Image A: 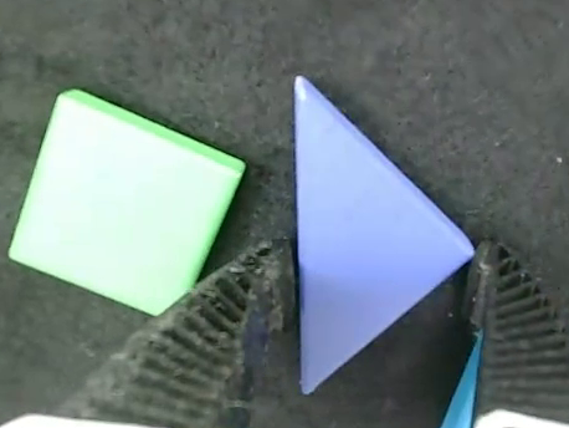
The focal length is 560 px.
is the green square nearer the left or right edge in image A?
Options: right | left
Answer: left
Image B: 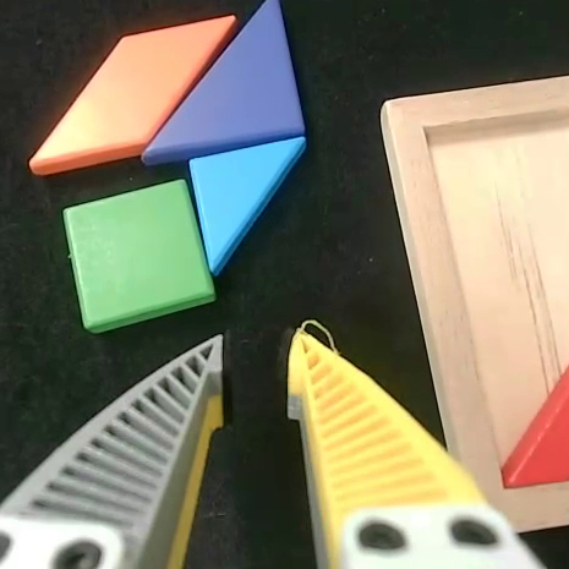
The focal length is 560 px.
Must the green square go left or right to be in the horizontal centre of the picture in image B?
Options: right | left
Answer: right
